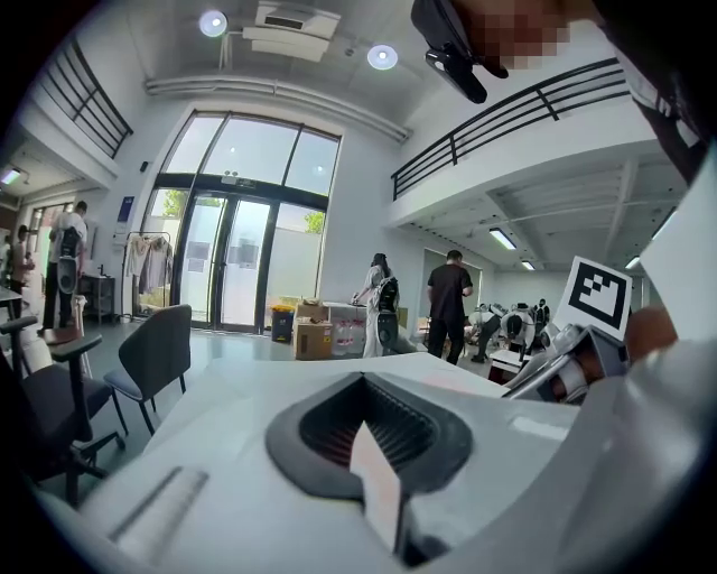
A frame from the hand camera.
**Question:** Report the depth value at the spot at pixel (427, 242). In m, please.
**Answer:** 3.77 meters

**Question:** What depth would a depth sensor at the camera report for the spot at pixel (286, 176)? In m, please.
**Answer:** 2.66 meters

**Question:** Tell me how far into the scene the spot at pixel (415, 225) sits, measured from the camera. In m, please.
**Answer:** 3.53 meters

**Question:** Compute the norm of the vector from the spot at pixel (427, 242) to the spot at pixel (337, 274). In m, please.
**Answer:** 2.30 meters

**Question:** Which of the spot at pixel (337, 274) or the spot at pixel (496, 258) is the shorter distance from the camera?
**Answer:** the spot at pixel (337, 274)

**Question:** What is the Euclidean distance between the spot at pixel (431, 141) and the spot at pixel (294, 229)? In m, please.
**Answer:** 3.01 meters

